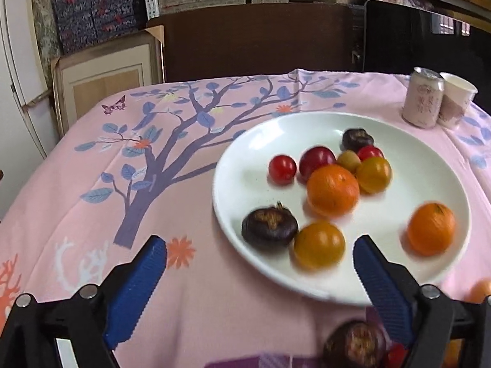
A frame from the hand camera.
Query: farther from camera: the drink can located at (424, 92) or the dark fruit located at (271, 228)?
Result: I think the drink can.
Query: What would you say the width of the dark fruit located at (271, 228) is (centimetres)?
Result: About 4 centimetres, judging by the image.
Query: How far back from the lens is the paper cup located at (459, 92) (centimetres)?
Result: I'd estimate 31 centimetres.
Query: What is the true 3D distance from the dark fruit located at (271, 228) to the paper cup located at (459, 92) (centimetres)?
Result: Somewhere around 38 centimetres.
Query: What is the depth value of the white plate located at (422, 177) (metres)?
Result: Depth: 0.25 metres.
